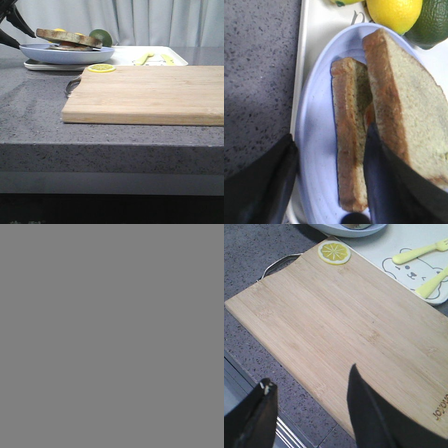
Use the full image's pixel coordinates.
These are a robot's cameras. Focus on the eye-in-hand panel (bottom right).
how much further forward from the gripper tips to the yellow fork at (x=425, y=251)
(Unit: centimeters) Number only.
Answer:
37.7
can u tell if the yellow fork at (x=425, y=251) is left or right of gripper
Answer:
right
